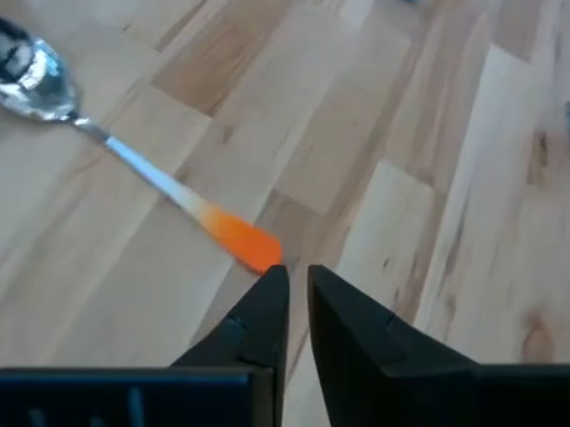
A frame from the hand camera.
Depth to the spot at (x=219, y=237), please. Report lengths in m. Looks like 0.181 m.
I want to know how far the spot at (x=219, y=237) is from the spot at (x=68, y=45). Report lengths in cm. roughly 12.8 cm
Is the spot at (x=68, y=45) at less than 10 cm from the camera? no
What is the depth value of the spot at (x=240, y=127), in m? 0.209 m or so.
